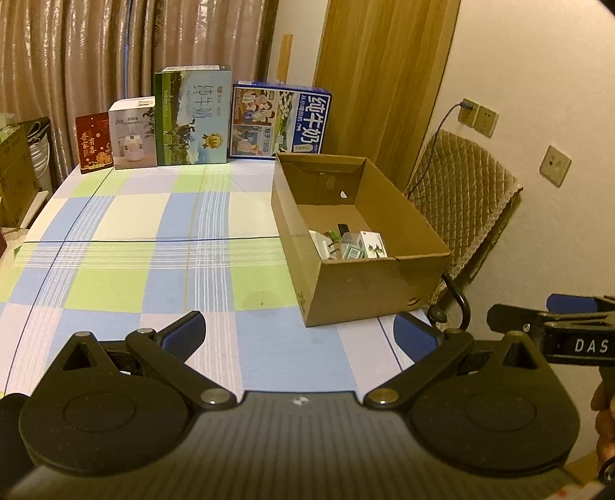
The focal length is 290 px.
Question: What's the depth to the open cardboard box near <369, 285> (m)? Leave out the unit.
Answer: 0.378

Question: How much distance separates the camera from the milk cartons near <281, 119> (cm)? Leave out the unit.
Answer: 76.9

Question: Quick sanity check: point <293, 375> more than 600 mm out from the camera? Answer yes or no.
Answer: no

